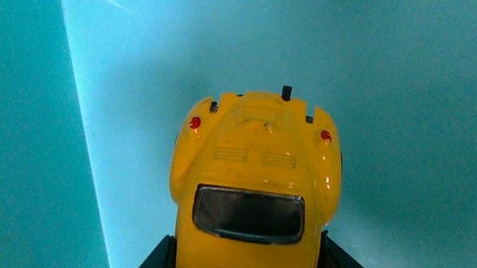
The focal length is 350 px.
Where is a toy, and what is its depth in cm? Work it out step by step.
Position in the image: (255, 172)
Edge pixels: (176, 224), (325, 224)
Apparent span = 325 - 176 = 149 px
Real span: about 3.7 cm
Depth = focal length * real span / apparent span = 350 * 3.7 / 149 = 8.7 cm
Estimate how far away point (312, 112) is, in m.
0.14
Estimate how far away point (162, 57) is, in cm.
15.7
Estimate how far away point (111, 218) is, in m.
0.17
